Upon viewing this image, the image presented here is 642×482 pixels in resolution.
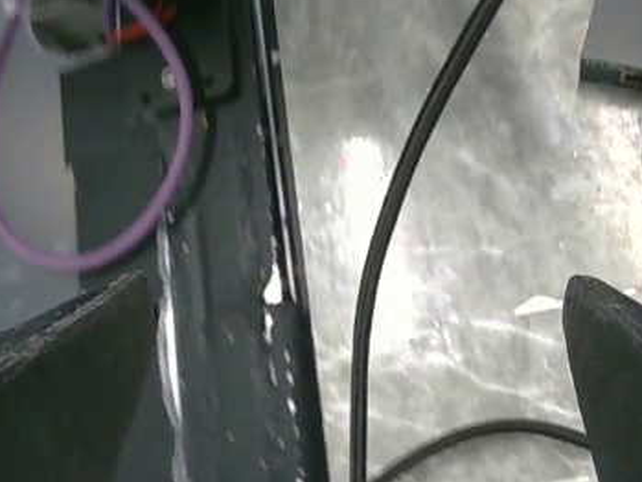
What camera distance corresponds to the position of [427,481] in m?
0.342

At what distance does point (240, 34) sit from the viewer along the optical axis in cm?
42.4

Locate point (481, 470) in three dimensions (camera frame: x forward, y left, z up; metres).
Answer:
(0.335, -0.074, -0.106)

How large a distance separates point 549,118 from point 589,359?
0.253 metres

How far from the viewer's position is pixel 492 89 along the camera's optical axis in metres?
0.371

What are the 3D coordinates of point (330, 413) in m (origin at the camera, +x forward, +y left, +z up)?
(0.364, -0.005, -0.085)

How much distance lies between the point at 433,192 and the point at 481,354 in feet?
0.280

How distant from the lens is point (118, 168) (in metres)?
0.429

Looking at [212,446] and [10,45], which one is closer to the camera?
[212,446]

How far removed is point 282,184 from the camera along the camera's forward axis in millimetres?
398

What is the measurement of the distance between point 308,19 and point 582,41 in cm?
15.5

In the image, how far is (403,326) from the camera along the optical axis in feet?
1.185

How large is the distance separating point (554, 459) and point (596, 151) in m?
0.148

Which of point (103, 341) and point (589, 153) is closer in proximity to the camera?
point (103, 341)

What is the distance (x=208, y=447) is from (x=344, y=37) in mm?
232

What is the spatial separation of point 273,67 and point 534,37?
14.8 centimetres

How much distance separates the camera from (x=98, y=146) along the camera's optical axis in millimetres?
437

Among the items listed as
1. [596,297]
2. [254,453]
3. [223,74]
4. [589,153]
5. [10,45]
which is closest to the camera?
[596,297]

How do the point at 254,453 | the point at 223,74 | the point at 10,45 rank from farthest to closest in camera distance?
the point at 10,45
the point at 223,74
the point at 254,453

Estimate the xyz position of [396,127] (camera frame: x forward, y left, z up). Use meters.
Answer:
(0.385, -0.041, 0.061)

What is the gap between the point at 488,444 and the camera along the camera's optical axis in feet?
1.104

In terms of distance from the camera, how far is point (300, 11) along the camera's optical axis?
419 millimetres

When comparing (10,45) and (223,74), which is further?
(10,45)
